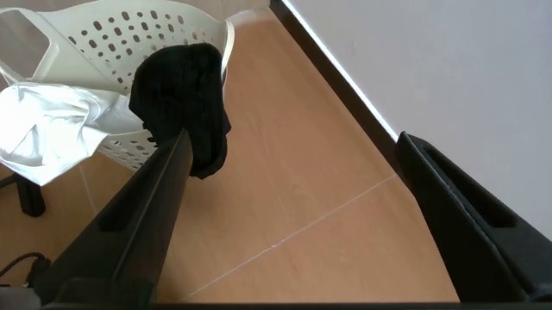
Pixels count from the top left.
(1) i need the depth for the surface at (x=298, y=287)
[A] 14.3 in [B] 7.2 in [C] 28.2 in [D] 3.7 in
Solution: [C]
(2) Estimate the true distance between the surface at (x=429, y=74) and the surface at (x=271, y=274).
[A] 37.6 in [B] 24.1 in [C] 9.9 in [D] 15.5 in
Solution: [B]
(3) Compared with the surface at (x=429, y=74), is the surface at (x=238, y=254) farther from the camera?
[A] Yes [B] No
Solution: [A]
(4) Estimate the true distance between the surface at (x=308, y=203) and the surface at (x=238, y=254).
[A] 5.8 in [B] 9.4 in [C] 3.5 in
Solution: [B]
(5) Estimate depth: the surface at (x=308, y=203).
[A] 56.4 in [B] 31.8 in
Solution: [B]
